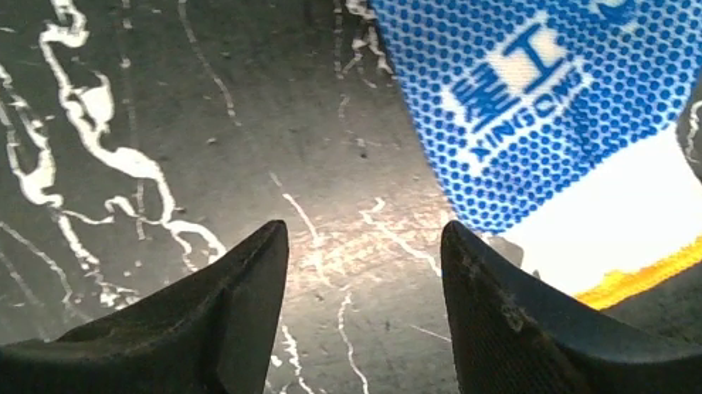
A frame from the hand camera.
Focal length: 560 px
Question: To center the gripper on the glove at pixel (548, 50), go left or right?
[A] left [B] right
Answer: B

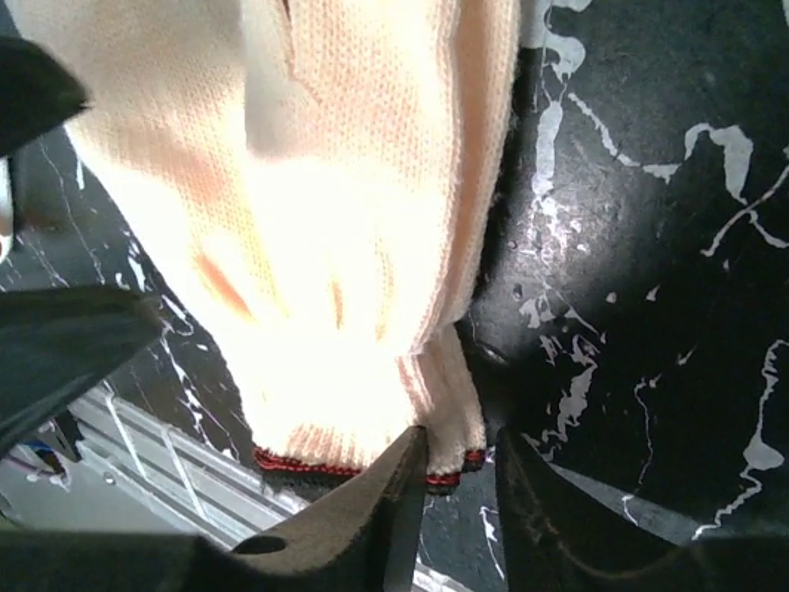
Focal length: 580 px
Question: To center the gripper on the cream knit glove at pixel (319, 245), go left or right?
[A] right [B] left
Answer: B

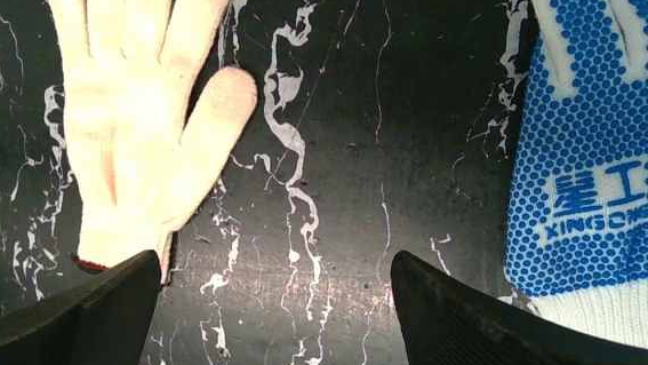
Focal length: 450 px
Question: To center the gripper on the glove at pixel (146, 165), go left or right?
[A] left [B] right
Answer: A

